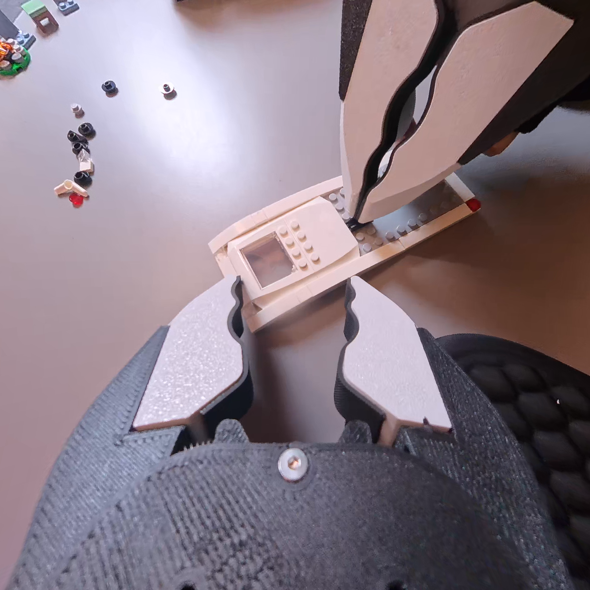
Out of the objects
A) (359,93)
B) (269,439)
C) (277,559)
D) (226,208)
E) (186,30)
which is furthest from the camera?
(186,30)

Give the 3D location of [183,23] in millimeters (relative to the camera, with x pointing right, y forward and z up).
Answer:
(-99, 220, 242)

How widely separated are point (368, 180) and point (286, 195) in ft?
0.203

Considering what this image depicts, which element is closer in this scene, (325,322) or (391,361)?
(391,361)

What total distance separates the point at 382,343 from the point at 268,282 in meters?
0.083

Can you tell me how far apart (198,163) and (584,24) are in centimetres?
18.9

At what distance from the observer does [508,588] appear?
3.6 cm

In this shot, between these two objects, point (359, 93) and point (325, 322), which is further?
point (325, 322)

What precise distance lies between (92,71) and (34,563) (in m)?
0.315

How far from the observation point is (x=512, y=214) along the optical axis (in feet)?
0.519

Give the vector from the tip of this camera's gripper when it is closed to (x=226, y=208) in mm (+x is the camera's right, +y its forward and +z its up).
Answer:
(-47, 26, 50)

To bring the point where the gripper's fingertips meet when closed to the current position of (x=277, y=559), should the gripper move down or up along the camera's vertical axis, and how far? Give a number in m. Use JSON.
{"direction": "down", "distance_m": 0.050}

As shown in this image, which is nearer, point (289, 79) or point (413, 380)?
point (413, 380)

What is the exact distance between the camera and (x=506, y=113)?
0.086 metres

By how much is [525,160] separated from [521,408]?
16.2 centimetres

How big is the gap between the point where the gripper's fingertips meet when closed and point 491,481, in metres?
0.112

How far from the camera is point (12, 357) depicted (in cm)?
14.9

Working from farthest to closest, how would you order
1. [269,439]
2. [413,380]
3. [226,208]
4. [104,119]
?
[104,119]
[226,208]
[269,439]
[413,380]

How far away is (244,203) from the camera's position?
0.560 feet

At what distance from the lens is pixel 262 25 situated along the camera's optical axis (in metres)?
0.215

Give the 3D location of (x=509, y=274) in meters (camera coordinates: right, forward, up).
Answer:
(0.129, 0.148, 0.012)

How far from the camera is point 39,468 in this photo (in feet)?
0.436

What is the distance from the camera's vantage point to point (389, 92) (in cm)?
10.2

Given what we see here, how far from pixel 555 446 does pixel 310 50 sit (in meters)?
0.302

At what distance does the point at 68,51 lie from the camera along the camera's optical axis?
0.218m

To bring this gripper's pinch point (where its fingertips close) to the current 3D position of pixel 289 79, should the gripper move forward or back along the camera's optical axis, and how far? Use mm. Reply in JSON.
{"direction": "forward", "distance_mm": 53}

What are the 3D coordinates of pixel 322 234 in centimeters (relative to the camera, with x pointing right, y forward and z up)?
(1.7, 14.9, 3.6)
